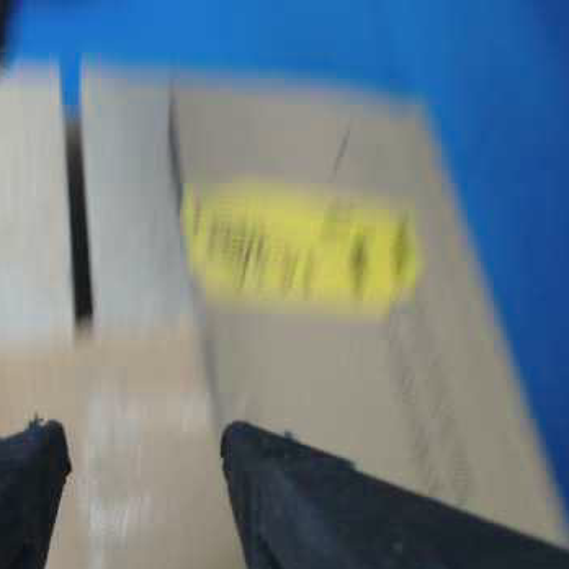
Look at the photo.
Quick question, how long is the yellow sticker?
=> It's 6.0 centimetres long.
For this image, determine the depth of the yellow sticker.
=> It's roughly 26.1 centimetres from the lens.
